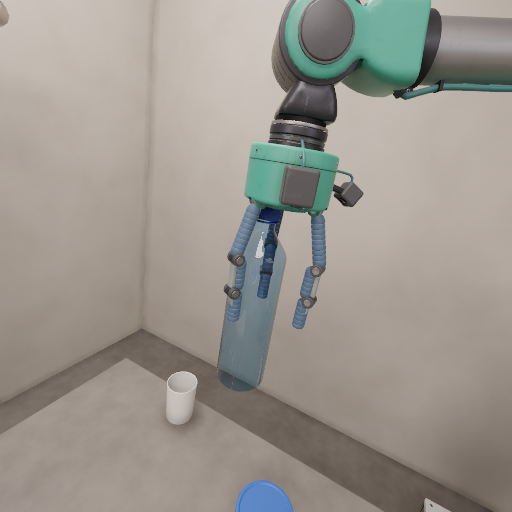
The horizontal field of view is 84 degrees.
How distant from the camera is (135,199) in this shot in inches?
77.28

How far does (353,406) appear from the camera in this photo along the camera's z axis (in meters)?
1.651

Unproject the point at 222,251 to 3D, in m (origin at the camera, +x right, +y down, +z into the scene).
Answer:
(-0.217, -0.029, 1.843)

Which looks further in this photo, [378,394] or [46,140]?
[378,394]

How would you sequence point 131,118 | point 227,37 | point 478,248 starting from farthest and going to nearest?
point 131,118
point 227,37
point 478,248

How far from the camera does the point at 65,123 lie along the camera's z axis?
1.451 m

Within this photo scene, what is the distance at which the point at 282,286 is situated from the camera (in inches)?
66.84

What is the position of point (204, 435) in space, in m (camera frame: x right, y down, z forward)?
(-0.131, 0.455, 0.723)

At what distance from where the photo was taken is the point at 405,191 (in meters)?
1.306

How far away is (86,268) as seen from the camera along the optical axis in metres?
1.780

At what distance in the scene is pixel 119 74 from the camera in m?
1.626

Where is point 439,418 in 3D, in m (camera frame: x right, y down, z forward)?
(0.931, 0.825, 1.447)

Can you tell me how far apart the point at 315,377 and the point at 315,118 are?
1.711 meters

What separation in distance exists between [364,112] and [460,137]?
408 mm

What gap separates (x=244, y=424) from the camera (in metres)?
1.669

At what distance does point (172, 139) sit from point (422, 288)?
1680 mm

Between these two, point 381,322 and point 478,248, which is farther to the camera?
point 381,322

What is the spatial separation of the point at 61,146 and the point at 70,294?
2.791 ft

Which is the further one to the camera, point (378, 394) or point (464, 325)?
point (378, 394)

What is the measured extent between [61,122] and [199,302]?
1.299 meters

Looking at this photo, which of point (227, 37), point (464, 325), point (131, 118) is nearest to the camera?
point (464, 325)

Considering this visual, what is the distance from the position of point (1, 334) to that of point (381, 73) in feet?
6.370

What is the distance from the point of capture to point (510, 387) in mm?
1280
